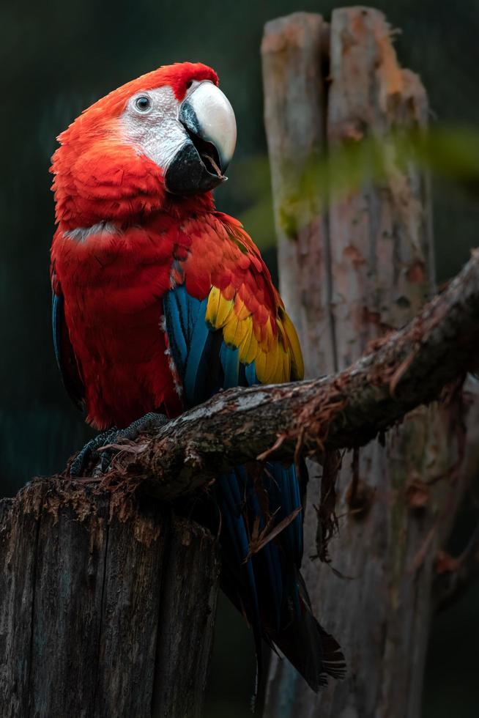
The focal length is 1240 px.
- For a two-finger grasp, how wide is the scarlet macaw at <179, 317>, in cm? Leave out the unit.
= 19.7
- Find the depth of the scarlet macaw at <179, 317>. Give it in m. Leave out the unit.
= 1.048
